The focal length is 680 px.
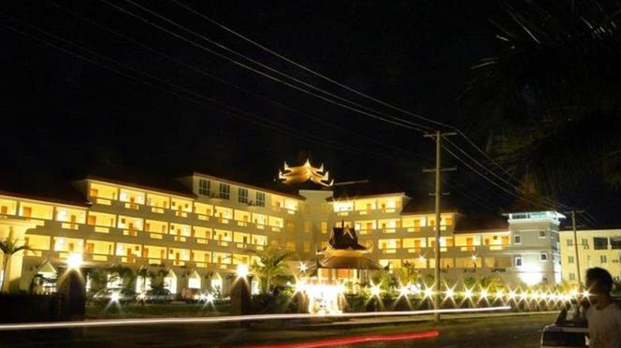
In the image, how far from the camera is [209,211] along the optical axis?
226 feet

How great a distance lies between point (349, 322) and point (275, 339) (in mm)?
8477

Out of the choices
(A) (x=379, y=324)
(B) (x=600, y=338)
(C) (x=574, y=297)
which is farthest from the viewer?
(A) (x=379, y=324)

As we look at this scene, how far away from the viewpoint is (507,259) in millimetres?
72495

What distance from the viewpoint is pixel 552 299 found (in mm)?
63124

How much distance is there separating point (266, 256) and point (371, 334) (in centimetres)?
3419

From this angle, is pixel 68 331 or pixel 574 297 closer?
pixel 574 297

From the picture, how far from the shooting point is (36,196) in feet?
167

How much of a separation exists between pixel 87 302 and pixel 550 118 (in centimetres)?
3373

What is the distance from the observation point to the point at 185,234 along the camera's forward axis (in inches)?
2578

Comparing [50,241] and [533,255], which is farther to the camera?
[533,255]

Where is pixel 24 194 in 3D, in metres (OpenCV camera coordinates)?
(-21.34, 1.50, 50.05)

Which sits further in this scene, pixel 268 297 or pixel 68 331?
pixel 268 297

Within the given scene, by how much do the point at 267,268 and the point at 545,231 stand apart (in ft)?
112

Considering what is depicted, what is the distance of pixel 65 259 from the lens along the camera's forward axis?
5314 centimetres

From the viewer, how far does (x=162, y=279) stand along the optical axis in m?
58.1

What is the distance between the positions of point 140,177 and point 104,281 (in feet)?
59.8

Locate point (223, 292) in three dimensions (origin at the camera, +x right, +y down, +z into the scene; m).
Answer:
(-8.35, 11.42, 65.14)

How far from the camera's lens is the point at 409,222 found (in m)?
78.7

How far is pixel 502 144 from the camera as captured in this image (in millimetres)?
6819

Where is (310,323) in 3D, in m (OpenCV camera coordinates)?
(0.02, 6.33, 28.75)

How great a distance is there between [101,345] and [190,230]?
49019mm

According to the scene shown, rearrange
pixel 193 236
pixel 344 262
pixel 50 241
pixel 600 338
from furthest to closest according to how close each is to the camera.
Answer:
pixel 193 236 → pixel 50 241 → pixel 344 262 → pixel 600 338
